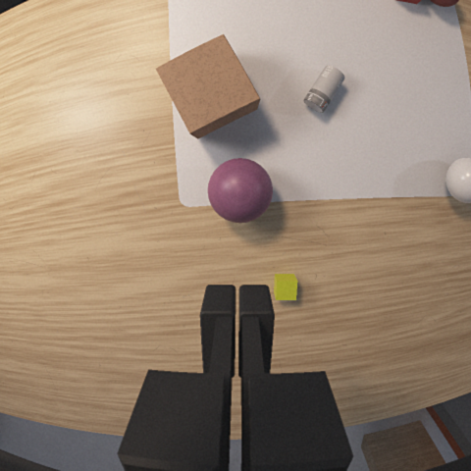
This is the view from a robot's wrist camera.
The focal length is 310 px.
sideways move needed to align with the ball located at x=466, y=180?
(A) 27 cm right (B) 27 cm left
A
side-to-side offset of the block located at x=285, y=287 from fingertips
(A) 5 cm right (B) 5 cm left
A
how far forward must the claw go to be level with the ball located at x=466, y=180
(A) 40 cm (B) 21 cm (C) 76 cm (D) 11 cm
B
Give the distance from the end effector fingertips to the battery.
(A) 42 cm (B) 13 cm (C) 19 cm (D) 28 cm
D
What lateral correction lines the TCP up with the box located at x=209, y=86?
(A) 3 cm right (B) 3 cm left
B
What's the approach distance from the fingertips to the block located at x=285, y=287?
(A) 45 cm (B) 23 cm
B
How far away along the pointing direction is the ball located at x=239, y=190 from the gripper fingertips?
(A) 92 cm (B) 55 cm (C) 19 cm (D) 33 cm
C
